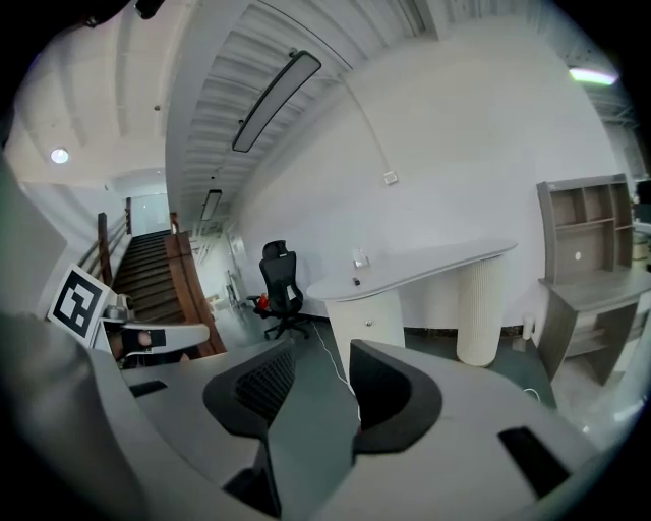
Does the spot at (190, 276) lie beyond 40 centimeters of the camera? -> yes
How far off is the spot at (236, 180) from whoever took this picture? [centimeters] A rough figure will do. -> 248
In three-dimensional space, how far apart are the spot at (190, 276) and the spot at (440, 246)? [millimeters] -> 1608
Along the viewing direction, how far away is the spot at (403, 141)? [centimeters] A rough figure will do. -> 91
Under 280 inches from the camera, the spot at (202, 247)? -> yes
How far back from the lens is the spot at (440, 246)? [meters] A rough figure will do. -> 0.90
